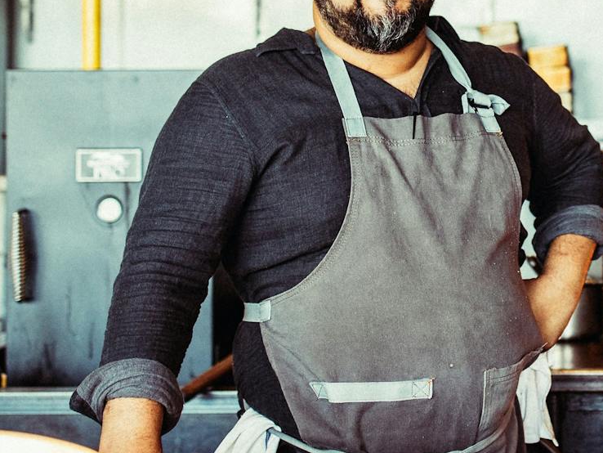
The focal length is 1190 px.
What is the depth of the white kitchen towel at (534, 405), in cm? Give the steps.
Opposite edges: (545, 353), (553, 444)
Real size ~ 17.1 cm
Apparent size = sqrt((553 - 545)**2 + (444 - 353)**2) = 91 px
Depth = focal length * real size / apparent size = 1190 * 17.1 / 91 = 223.6 cm
